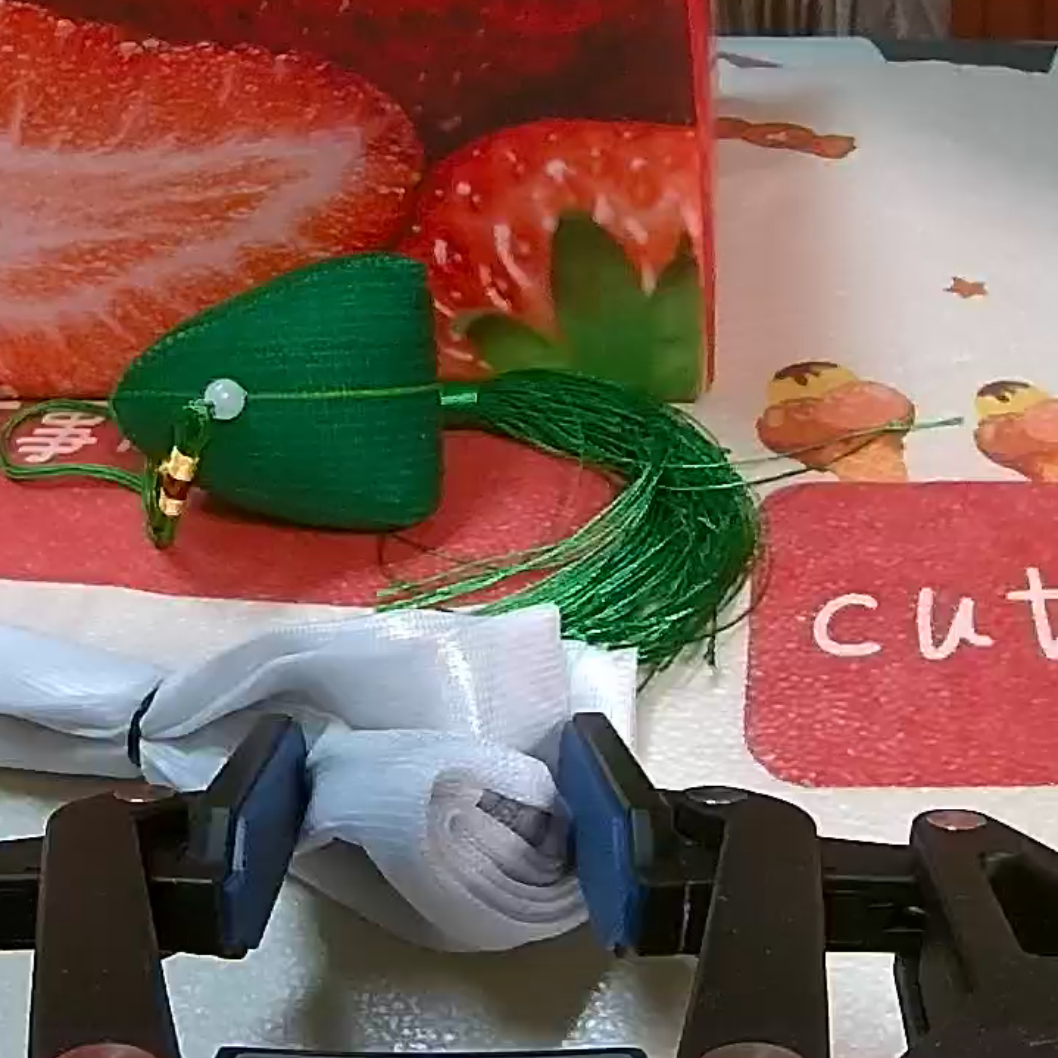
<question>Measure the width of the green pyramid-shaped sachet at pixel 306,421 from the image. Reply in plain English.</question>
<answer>The estimated width of the green pyramid-shaped sachet at pixel 306,421 is 7.2 cm.</answer>
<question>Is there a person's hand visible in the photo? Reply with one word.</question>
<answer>No</answer>
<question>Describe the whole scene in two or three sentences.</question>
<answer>A green ornament with a pale bead, a cord loop and a green tassel lies on a white surface printed with red patches and ice cream cones. Behind it stands a red item with pictures of strawberries. In front, the two blue-padded jaws of a black gripper are on either side of a pale, rolled-up bundle with a dark band around part of it.</answer>
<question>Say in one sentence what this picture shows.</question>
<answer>A black gripper with blue pads is positioned around a rolled, pale fabric-like bundle, with a green tasselled ornament lying just beyond it on a printed surface.</answer>
